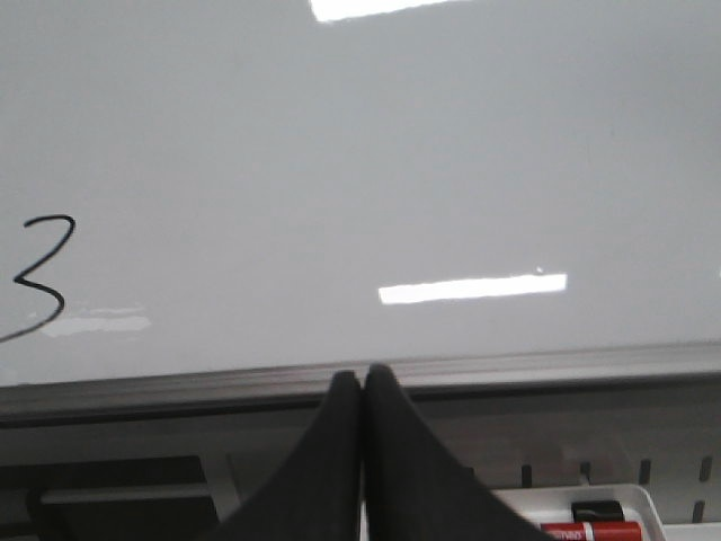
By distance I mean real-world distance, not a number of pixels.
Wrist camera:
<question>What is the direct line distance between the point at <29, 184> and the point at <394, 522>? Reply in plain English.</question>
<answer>I get 386 millimetres.</answer>
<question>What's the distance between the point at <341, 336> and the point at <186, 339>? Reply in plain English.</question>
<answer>Looks like 97 millimetres.</answer>
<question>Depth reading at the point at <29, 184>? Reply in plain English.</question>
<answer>368 millimetres or so.</answer>
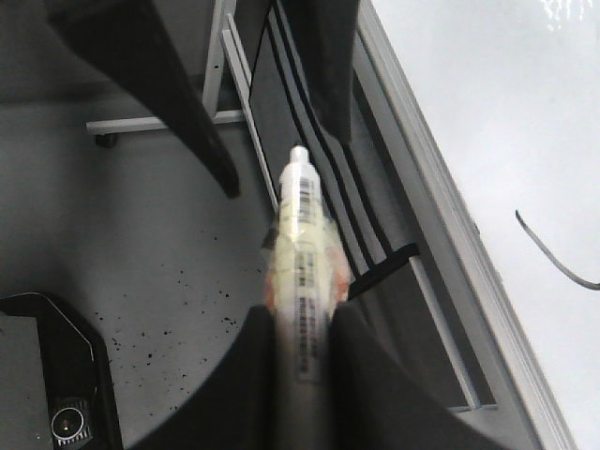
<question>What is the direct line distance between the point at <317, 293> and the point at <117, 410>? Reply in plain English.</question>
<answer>I get 960 millimetres.</answer>
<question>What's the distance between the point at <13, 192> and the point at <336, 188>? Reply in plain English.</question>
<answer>Looks like 863 millimetres.</answer>
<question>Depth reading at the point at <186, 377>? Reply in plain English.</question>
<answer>979 millimetres or so.</answer>
